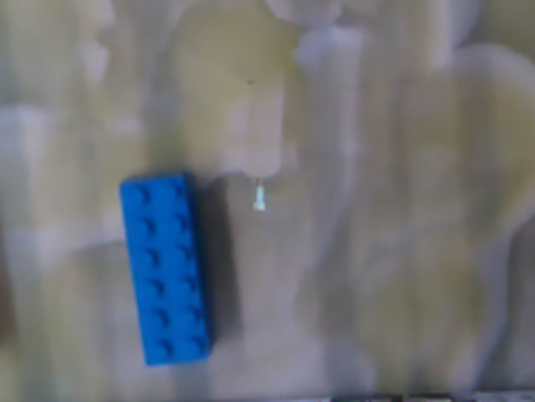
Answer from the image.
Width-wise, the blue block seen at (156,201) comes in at 1.8 centimeters.
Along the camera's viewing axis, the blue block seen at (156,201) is 25.3 centimeters out.
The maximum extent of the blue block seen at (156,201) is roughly 4.8 centimeters.
